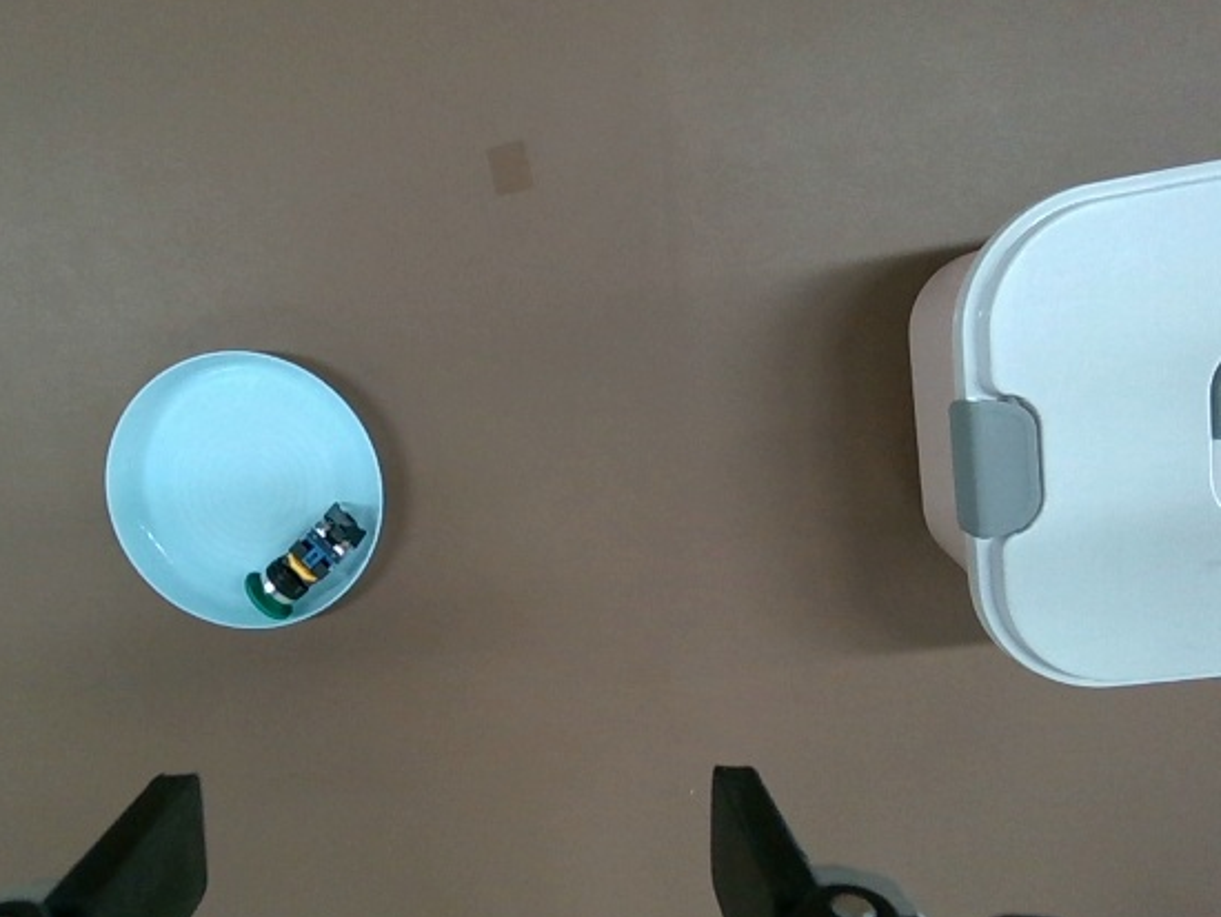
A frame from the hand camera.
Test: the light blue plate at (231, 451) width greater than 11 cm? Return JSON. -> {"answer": true}
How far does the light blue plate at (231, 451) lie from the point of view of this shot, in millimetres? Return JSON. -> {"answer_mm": 571}
